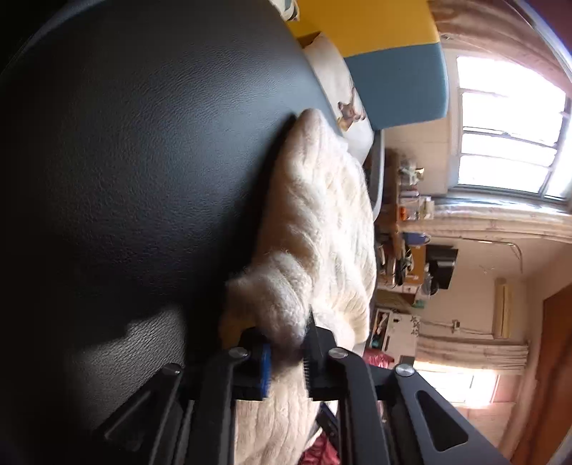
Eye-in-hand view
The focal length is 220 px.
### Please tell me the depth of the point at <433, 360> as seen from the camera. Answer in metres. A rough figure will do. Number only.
2.12

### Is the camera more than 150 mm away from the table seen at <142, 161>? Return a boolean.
False

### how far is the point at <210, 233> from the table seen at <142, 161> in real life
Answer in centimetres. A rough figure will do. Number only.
6

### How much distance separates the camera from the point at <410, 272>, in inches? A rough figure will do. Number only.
78

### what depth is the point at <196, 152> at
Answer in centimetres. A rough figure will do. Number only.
12

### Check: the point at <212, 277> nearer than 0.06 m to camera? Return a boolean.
False

